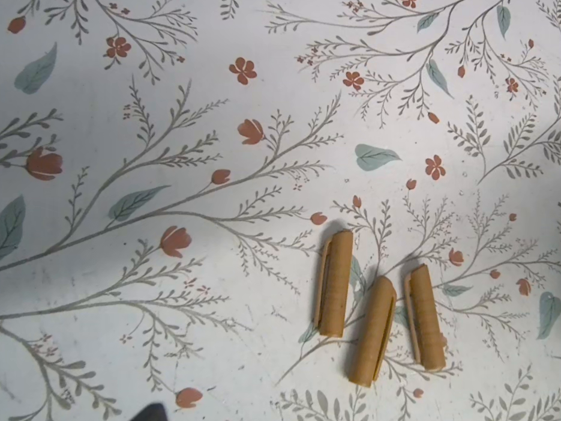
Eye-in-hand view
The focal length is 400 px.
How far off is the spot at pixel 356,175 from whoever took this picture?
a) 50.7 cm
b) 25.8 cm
b)
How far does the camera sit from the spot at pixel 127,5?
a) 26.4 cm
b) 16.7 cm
a)
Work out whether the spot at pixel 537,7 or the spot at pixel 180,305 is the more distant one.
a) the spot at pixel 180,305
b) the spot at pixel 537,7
b)
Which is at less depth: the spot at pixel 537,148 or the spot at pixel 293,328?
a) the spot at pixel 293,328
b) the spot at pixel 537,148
a)
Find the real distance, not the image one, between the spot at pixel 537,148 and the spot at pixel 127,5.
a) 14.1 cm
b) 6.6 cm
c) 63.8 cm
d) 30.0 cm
d)
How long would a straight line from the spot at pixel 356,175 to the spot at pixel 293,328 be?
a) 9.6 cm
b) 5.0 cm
a)
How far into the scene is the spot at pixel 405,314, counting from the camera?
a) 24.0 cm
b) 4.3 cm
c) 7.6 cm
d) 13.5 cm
a)
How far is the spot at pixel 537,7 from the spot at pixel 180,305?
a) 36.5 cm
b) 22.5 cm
a)
